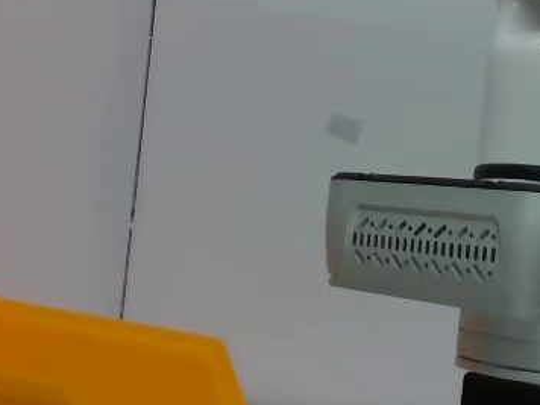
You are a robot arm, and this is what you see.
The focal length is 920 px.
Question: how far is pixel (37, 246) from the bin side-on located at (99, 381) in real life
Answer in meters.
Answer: 0.237 meters

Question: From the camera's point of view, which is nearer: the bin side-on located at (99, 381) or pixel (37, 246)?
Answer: the bin side-on located at (99, 381)

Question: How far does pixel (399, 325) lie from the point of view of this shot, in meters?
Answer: 0.822 meters

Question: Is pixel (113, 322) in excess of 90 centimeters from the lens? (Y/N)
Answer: N

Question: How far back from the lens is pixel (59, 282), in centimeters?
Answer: 81.4 centimeters

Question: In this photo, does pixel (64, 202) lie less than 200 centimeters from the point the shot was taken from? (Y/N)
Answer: Y

